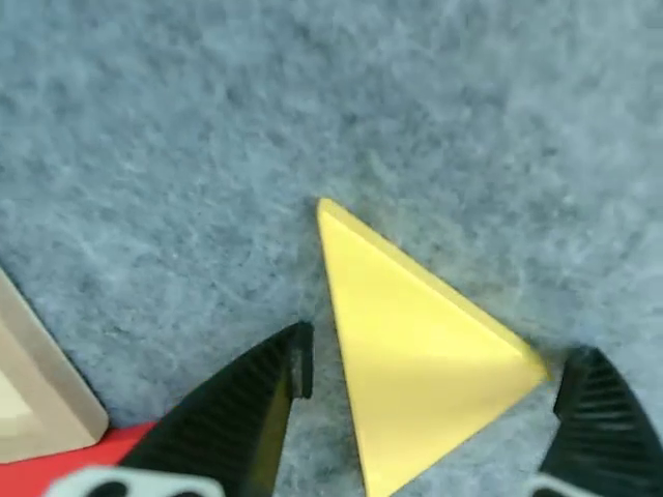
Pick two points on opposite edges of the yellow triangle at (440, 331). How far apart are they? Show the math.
Real size ≈ 3.7 cm
Endpoints: (341, 349), (496, 322)
Apparent size = sqrt((496 - 341)^2 + (349 - 322)^2) = 157 px
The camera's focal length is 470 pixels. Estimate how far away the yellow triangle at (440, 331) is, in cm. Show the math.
Distance from the camera = focal length * real size / apparent size = 470 * 3.7 / 157 = 11.1 cm
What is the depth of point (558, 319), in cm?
11.7
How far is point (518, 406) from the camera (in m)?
0.131
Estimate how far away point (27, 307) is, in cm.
12.1
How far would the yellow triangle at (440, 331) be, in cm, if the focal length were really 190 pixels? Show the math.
Distance from the camera = focal length * real size / apparent size = 190 * 3.7 / 157 = 4.5 cm
